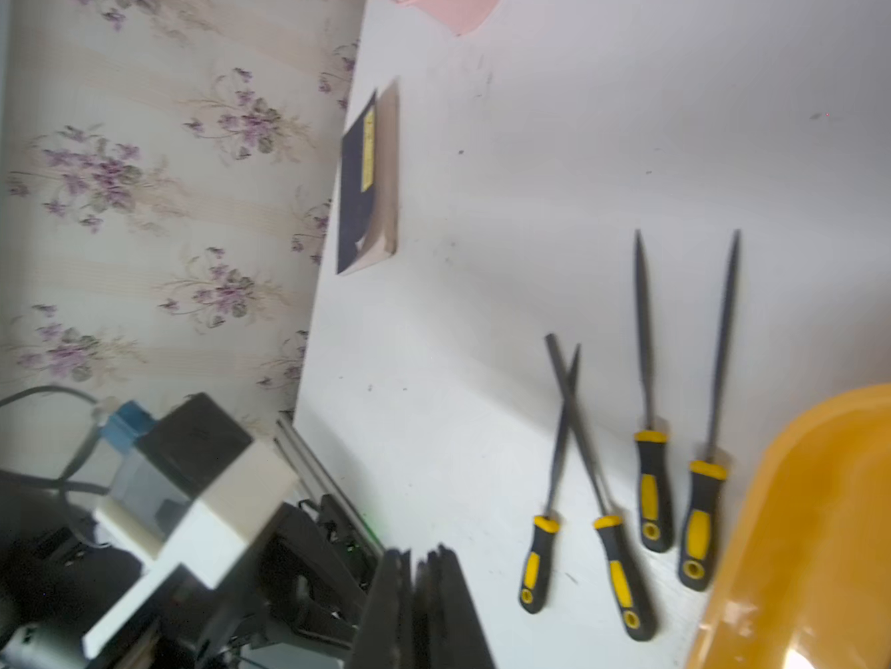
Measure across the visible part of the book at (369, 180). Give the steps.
Real span ≈ 19.2 cm
Opposite edges: (366, 266), (373, 94)
Span in pixels = √((373 - 366)² + (266 - 94)²) = 172 px
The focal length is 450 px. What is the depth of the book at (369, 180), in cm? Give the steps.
Distance = focal length × real span / span in pixels = 450 × 19.2 / 172 = 50.2 cm
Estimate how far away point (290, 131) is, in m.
0.666
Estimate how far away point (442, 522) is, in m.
0.404
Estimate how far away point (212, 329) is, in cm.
67.3
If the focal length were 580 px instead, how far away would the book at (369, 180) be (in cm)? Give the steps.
Distance = focal length × real span / span in pixels = 580 × 19.2 / 172 = 64.7 cm
